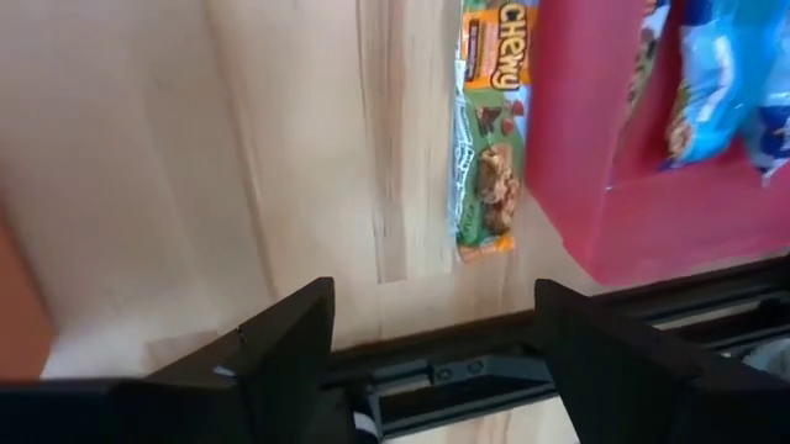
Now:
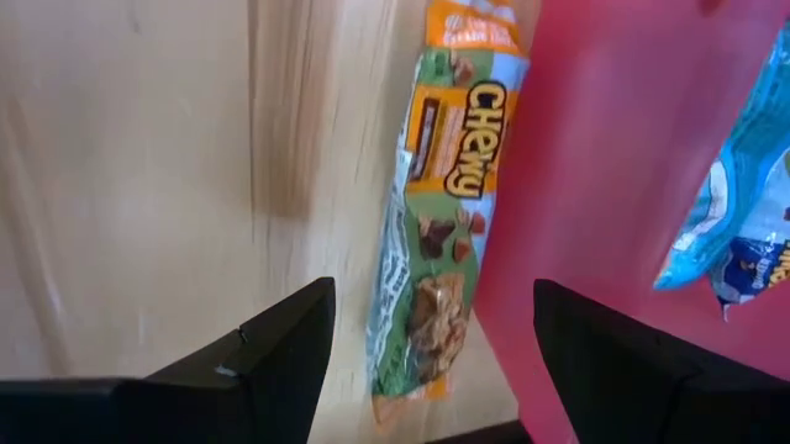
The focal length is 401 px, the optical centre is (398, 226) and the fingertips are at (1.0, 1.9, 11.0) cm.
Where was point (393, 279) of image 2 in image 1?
[463, 160]
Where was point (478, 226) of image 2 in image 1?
[518, 110]
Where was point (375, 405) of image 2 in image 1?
[461, 252]
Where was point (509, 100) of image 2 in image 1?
[529, 13]
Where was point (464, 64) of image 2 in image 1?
out of view
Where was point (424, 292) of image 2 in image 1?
[484, 162]
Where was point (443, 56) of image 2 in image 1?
out of view
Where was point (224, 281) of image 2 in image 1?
[350, 171]
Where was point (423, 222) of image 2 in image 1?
[478, 109]
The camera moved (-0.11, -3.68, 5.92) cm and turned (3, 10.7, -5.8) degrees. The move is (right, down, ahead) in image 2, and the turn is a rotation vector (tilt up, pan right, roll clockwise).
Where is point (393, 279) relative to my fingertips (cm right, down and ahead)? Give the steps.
Same point in image 1: (463, 160)
Lens distortion: small
Corrected for the turn = (463, 160) rotated by (-3, -10.7, 5.8) degrees = (393, 185)
Disparity in y = 185 - 279 = -94 px
Pixels from centre = 185 - 226 = -41 px
Depth = (focal length * move down - pixels from centre * move ahead) / disparity = (401 * (-3.68) - (-41) * 5.92) / (-94) = (-1475.68 - (-242.72)) / (-94) = -1232.96 / (-94) = 13.1 cm
Right of the camera = (x - centre x) * depth / focal length = (393 - 398) * 13.1 / 401 = -0.2 cm
Down from the camera = (y - centre y) * depth / focal length = (279 - 226) * 13.1 / 401 = 1.7 cm
Offset = (right, down, depth) - fingertips = (-0.2, 1.7, 13.1) - (1.0, 1.9, 11.0) = (-1.2, -0.2, 2.1) cm
Between the fingers? no
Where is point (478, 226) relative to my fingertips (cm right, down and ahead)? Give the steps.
Same point in image 1: (518, 110)
Lens distortion: small
Corrected for the turn = (518, 110) rotated by (-3, -10.7, 5.8) degrees = (448, 145)
Disparity in y = 145 - 226 = -81 px
Pixels from centre = 145 - 226 = -81 px
Depth = (focal length * move down - pixels from centre * move ahead) / disparity = (401 * (-3.68) - (-81) * 5.92) / (-81) = (-1475.68 - (-479.52)) / (-81) = -996.16 / (-81) = 12.3 cm
Right of the camera = (x - centre x) * depth / focal length = (478 - 398) * 12.3 / 401 = 2.5 cm
Down from the camera = (y - centre y) * depth / focal length = (226 - 226) * 12.3 / 401 = 0.0 cm
Offset = (right, down, depth) - fingertips = (2.5, 0.0, 12.3) - (1.0, 1.9, 11.0) = (1.5, -1.9, 1.3) cm
Between the fingers? no
